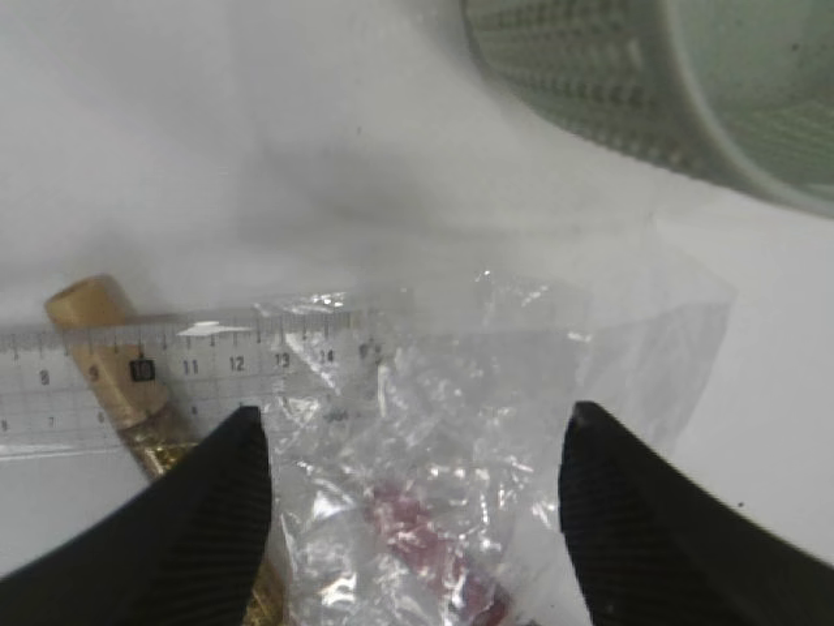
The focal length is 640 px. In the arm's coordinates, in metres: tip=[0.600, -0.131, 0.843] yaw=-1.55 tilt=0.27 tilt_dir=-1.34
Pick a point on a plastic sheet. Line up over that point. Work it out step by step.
Plastic sheet: at (415, 462)
Going straight down, the gripper lands at: (377, 354)
Offset right in the image ≈ 0.015 m
Offset up in the image ≈ -0.046 m
Image right, in the arm's axes = (cos(yaw), sin(yaw)) = (cos(-1.55), sin(-1.55)) = (0.021, -1.000)
Image up, in the arm's axes = (-sin(yaw), cos(yaw)) = (1.000, 0.021)
Move = offset right × image right + offset up × image up = 0.015 × (0.021, -1.000) + (-0.046) × (1.000, 0.021) = (-0.046, -0.016) m
Goal = tip + move = (0.600, -0.131) + (-0.046, -0.016) = (0.554, -0.147) m
Length of the move = √((-0.046)² + (-0.016)²) = 0.049 m
Lined up before moving (within 0.02 m)? 0.049 ≥ 0.02, so no
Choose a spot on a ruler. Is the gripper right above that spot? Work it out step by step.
Ruler: at (222, 361)
Going straight down, the gripper lands at: (377, 354)
Offset right in the image ≈ -0.034 m
Offset up in the image ≈ 0.000 m
Image right, in the arm's axes = (cos(yaw), sin(yaw)) = (cos(-1.55), sin(-1.55)) = (0.021, -1.000)
Image up, in the arm's axes = (-sin(yaw), cos(yaw)) = (1.000, 0.021)
Move = offset right × image right + offset up × image up = -0.034 × (0.021, -1.000) + 0.000 × (1.000, 0.021) = (-0.001, 0.034) m
Goal = tip + move = (0.600, -0.131) + (-0.001, 0.034) = (0.599, -0.097) m
Length of the move = √((-0.001)² + 0.034²) = 0.034 m
Lined up (within 0.02 m)? 0.034 ≥ 0.02, so no
